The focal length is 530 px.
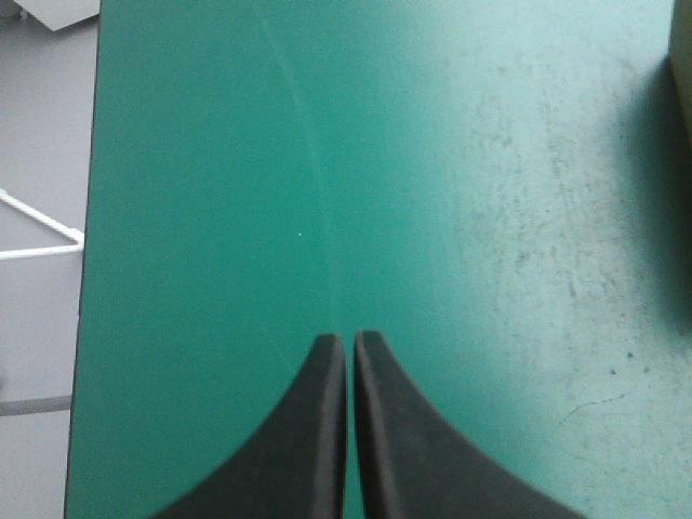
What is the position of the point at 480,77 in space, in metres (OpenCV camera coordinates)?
(0.095, -0.106, 0.366)

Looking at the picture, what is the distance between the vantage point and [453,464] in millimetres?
69

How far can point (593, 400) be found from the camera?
0.979 ft

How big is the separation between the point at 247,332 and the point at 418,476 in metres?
0.309

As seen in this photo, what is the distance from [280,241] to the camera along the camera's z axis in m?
0.375

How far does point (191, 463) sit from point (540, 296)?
0.803 ft

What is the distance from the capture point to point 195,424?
1.172ft

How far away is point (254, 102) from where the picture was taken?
1.351ft

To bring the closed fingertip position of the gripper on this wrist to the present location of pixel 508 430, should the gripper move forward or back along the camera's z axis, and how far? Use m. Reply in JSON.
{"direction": "forward", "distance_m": 0.186}

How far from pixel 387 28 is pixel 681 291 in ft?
0.849

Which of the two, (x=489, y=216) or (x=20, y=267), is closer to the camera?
(x=489, y=216)

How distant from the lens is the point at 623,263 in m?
0.312

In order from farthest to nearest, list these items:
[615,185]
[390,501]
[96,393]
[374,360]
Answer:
[96,393]
[615,185]
[374,360]
[390,501]

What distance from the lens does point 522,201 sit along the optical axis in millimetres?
336

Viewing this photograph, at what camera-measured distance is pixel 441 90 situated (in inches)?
14.63

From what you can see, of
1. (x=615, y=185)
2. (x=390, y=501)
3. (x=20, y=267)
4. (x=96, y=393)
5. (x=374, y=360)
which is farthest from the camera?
(x=20, y=267)

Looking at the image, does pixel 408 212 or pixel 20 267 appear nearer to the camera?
pixel 408 212

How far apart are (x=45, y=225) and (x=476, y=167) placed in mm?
937

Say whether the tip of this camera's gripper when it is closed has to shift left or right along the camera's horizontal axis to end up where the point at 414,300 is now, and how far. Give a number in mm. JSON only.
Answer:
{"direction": "right", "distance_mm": 45}

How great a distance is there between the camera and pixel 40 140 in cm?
109.2

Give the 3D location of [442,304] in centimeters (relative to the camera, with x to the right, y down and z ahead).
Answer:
(6.3, 4.5, 33.3)

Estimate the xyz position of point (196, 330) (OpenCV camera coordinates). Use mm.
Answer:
(-102, 68, 375)

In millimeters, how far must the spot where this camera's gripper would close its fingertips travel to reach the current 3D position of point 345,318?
229

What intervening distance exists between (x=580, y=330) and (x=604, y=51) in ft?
0.591

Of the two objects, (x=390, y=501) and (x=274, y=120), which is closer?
(x=390, y=501)

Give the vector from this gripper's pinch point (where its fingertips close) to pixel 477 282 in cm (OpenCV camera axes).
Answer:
(8.2, -0.1, 21.1)

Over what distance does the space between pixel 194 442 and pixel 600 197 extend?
30.1 centimetres
